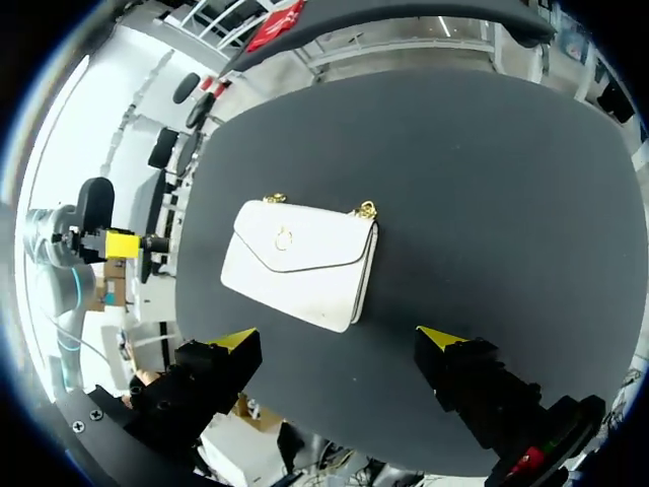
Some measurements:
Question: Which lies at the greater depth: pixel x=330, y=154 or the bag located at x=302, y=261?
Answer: pixel x=330, y=154

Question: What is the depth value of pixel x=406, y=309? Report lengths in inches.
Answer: about 9.8 inches

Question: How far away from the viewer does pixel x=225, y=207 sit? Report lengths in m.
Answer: about 0.445 meters

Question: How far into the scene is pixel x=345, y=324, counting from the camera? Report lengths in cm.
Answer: about 22.6 centimeters

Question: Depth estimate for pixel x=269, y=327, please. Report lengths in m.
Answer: about 0.344 meters

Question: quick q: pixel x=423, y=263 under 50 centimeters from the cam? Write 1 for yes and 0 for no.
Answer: 1

